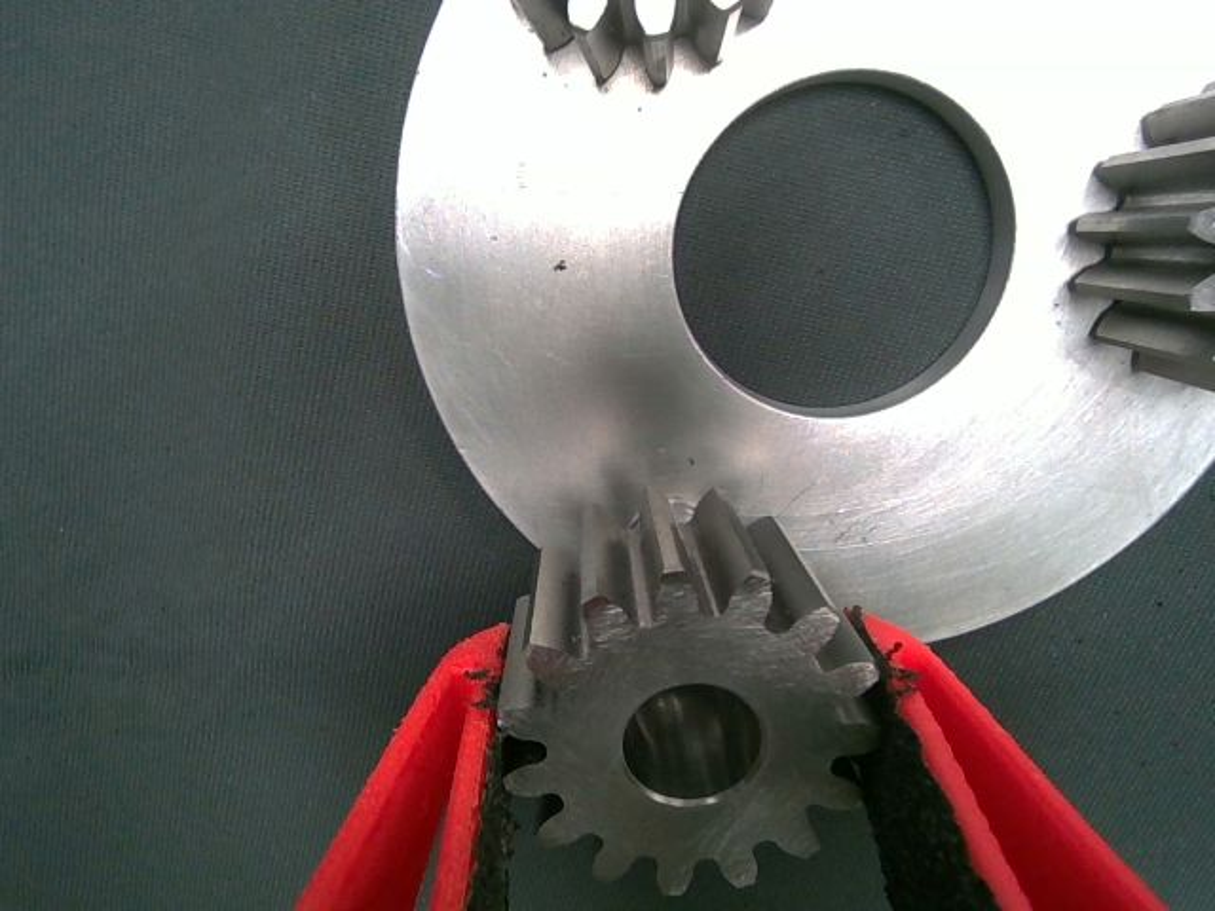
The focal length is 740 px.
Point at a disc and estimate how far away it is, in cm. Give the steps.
Pixel: (572, 359)
Edge pixels: (409, 319), (1092, 319)
Span in pixels = 1092 − 409 = 683 px
Physical span ≈ 10.4 cm
Depth = focal length × physical span ÷ span in pixels = 740 × 10.4 ÷ 683 = 11.3 cm
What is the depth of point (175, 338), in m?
0.127
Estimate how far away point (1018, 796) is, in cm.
6.5
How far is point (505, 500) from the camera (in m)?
0.124
